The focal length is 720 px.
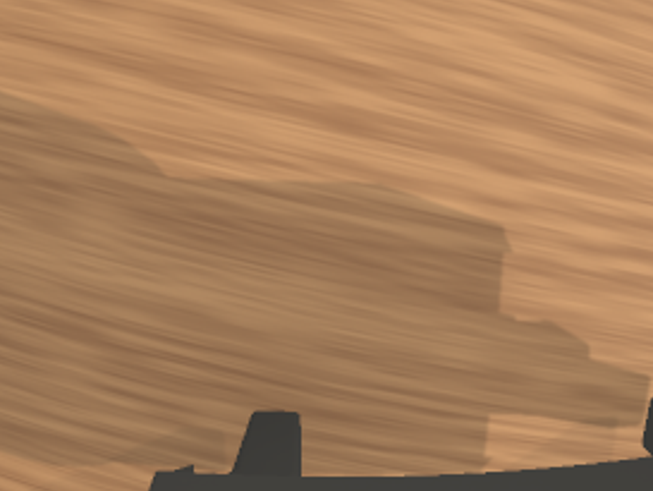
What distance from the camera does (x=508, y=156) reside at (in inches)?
5.21

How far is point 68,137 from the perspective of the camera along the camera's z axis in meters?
0.13

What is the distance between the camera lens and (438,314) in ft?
0.46

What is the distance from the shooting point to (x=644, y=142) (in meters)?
0.13

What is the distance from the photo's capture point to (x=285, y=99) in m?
0.13

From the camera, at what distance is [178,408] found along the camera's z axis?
0.14 metres

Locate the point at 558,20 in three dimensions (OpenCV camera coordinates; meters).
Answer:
(0.044, -0.041, 0.127)

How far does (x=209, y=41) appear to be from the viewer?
0.13m

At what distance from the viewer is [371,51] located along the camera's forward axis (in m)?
0.13

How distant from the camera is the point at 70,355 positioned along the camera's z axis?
0.455 feet
